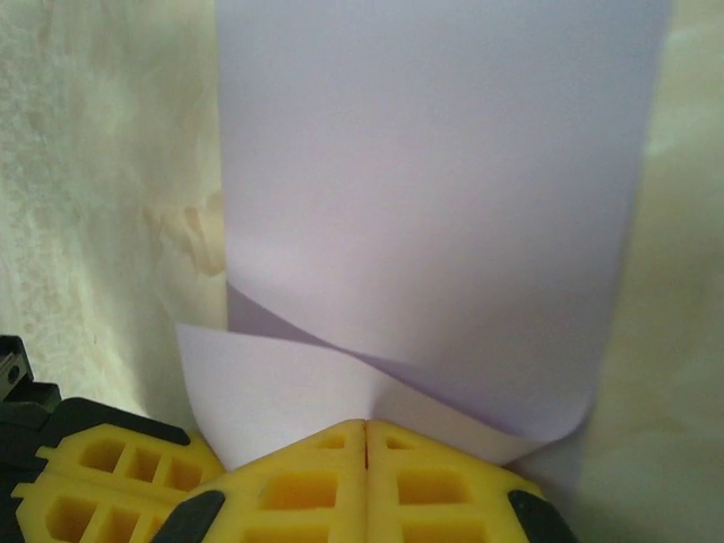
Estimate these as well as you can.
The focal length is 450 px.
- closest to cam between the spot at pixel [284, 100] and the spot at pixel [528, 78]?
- The spot at pixel [528, 78]
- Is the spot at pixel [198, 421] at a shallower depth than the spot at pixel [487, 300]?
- No
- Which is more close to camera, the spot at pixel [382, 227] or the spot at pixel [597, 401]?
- The spot at pixel [597, 401]
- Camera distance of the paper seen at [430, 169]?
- 7.7 cm
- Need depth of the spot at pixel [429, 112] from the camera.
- 7.6 cm
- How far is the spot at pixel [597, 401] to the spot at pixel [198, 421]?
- 13.4 cm
